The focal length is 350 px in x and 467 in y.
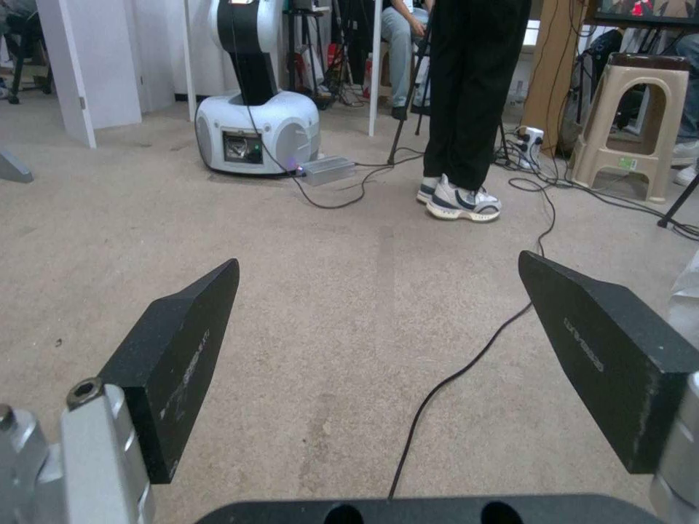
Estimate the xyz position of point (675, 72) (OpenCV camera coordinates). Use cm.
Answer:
(129.1, -57.0, 139.7)

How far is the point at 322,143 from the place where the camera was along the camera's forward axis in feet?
6.292

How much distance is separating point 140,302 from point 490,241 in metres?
1.004

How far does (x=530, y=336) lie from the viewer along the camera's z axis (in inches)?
31.58

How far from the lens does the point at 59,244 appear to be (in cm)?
99.2

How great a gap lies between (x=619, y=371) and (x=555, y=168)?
2.013 m

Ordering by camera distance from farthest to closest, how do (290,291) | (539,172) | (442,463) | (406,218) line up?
(539,172) > (406,218) > (290,291) > (442,463)

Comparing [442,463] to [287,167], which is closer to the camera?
[442,463]

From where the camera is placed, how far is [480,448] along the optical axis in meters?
0.581

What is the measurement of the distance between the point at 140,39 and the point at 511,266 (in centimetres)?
241.6

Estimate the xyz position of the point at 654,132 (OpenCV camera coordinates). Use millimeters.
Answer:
(1289, -416, 1483)

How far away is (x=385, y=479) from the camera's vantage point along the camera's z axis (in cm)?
53.2

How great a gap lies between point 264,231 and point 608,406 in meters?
1.087

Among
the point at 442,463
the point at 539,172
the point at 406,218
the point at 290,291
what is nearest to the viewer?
the point at 442,463

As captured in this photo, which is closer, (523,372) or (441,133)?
(523,372)

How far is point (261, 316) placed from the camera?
802mm

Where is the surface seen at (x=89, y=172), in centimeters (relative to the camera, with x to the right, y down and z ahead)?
(-105.7, -27.8, 143.2)

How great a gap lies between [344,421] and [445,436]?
0.564ft

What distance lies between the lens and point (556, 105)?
190.5 cm

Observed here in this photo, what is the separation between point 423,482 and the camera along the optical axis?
534 mm

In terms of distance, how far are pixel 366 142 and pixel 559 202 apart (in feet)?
3.276

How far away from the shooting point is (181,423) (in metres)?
0.090
